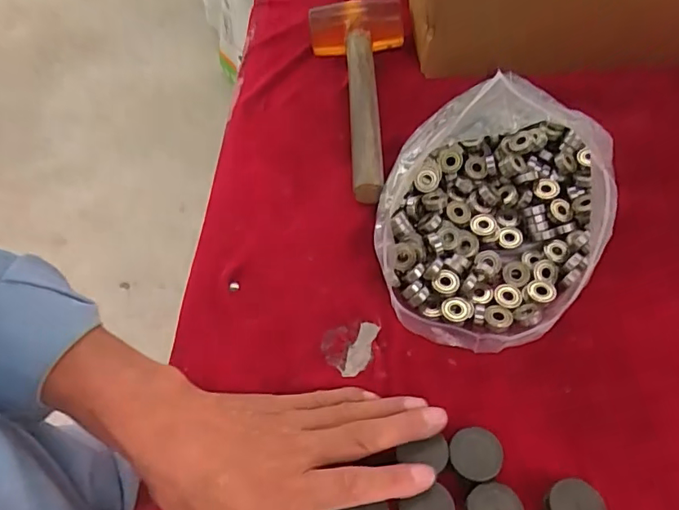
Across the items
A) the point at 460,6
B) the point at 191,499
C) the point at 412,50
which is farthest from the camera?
the point at 412,50

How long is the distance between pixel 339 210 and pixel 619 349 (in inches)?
9.89

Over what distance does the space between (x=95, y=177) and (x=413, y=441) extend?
155.2cm

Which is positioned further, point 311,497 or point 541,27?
point 541,27

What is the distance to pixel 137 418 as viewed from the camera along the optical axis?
0.30m

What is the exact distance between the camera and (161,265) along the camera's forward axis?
5.077ft

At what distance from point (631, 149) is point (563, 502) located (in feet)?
1.06

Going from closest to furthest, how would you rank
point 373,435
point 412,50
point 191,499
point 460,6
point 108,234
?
point 191,499 < point 373,435 < point 460,6 < point 412,50 < point 108,234

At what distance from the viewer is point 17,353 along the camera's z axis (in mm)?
330

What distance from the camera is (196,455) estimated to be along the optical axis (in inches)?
11.96

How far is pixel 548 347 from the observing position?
1.238ft

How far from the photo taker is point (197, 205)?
1.50 m

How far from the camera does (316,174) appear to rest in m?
0.51

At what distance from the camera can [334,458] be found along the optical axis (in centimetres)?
31.9

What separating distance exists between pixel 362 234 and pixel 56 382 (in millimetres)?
254

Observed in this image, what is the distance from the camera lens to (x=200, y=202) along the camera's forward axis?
4.921 feet

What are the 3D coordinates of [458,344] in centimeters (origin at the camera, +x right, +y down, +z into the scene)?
(9.0, 6.7, 39.7)

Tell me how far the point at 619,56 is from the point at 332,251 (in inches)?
15.92

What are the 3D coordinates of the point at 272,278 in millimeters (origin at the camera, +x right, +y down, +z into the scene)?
(-55, 19, 441)

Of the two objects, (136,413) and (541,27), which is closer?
(136,413)

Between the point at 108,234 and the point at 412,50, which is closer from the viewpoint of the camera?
the point at 412,50

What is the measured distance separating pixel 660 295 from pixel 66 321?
16.99 inches

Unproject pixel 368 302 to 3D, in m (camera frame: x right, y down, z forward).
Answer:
(0.023, 0.038, 0.417)
